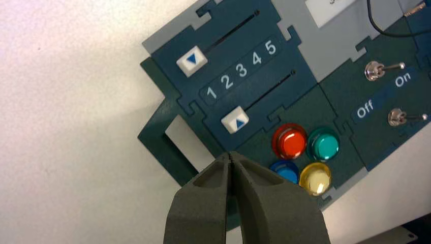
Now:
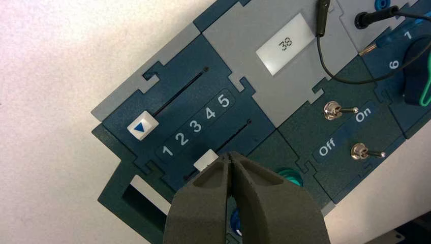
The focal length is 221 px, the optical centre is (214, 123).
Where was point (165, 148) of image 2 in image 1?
[209, 90]
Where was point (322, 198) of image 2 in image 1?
[355, 164]
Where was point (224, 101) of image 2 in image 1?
[271, 48]
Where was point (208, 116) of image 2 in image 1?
[254, 61]
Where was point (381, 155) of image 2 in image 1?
[423, 118]
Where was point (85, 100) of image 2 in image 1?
[120, 53]
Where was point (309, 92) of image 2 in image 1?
[352, 50]
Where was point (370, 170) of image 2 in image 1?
[405, 139]
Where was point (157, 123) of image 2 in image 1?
[206, 60]
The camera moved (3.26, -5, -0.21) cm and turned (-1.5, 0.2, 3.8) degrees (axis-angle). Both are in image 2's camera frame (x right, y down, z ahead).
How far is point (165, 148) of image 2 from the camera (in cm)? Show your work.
Same point in image 1: (209, 90)
Lens distortion: small
Without the rotation = (209, 90) rotated by (1.5, -0.2, -3.8) degrees = (206, 84)
Shift in y = 84 - 148 = -64 px
Pixels from centre = 84 - 123 = -39 px
Depth = (focal length * move down - pixels from centre * move ahead) / shift = (221 * (-5) - (-39) * (-0.21)) / (-64) = (-1105 - 8.19) / (-64) = -1113.19 / (-64) = 17.4 cm
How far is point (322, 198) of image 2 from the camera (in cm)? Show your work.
Same point in image 1: (355, 164)
Lens distortion: small
Without the rotation = (355, 164) rotated by (1.5, -0.2, -3.8) degrees = (356, 149)
Shift in y = 149 - 198 = -49 px
Pixels from centre = 149 - 123 = 26 px
Depth = (focal length * move down - pixels from centre * move ahead) / shift = (221 * (-5) - 26 * (-0.21)) / (-49) = (-1105 - (-5.46)) / (-49) = -1099.54 / (-49) = 22.4 cm
